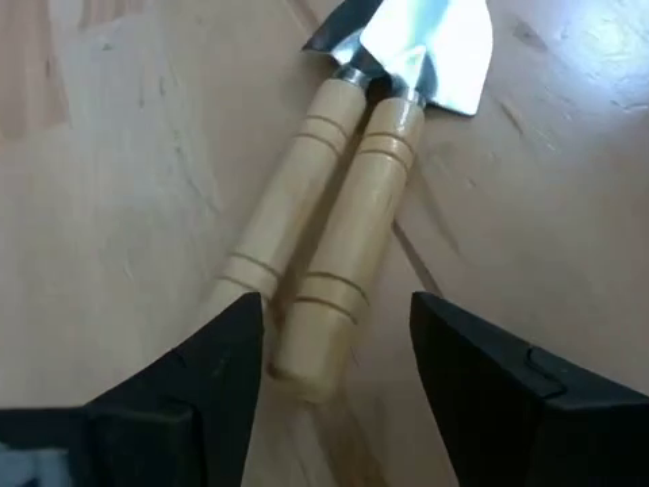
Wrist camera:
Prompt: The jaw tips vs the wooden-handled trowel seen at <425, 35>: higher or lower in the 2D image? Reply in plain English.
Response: The jaw tips are lower in the 2D image.

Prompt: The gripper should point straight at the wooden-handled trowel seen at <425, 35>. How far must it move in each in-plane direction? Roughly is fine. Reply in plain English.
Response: To center the wooden-handled trowel seen at <425, 35> on the tool axis, the gripper moves 3 cm to the right and 7 cm up.

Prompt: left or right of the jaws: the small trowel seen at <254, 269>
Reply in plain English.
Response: In this image, the small trowel seen at <254, 269> sits on the gripper's left.

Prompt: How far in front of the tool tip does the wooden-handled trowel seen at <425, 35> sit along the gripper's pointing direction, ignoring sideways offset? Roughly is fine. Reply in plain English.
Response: The approach-axis offset between the TCP and the wooden-handled trowel seen at <425, 35> is 7 cm.

